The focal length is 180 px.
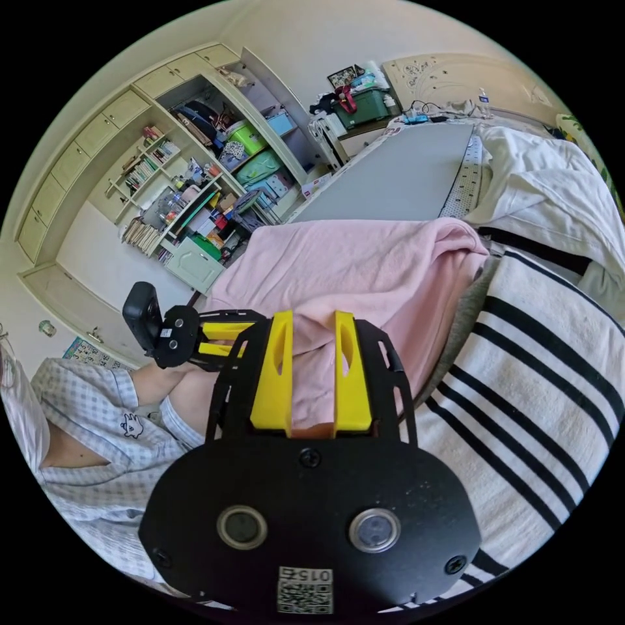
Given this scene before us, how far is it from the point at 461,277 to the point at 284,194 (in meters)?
2.692

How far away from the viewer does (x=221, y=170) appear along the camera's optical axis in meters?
1.566

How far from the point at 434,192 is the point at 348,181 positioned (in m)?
0.343

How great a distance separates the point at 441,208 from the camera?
0.911 feet

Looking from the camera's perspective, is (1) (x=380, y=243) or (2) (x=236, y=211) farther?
(2) (x=236, y=211)

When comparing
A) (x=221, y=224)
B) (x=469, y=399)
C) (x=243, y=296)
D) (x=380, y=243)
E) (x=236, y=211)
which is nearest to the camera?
(x=469, y=399)

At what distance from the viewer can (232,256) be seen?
2505 millimetres

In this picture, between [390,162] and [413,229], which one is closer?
[413,229]

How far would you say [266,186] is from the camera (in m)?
2.082

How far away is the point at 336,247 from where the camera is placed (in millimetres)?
319

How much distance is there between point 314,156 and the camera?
222.9cm

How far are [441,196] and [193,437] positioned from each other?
2.863 ft

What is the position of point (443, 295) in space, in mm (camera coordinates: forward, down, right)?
(192, -29, 157)

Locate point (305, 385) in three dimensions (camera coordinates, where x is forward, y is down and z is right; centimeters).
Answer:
(24.5, 9.1, -1.3)

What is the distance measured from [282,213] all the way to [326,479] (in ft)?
8.789

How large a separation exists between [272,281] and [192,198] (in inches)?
86.34

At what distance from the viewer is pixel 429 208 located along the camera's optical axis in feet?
0.934

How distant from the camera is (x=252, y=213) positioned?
71.56 inches

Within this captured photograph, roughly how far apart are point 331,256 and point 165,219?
2.409 metres

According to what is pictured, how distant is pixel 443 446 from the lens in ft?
0.369

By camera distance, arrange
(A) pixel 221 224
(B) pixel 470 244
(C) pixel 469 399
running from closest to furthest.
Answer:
(C) pixel 469 399
(B) pixel 470 244
(A) pixel 221 224

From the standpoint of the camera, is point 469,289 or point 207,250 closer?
point 469,289

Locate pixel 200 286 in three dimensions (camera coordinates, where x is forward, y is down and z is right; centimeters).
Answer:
(200.1, -40.1, -139.8)
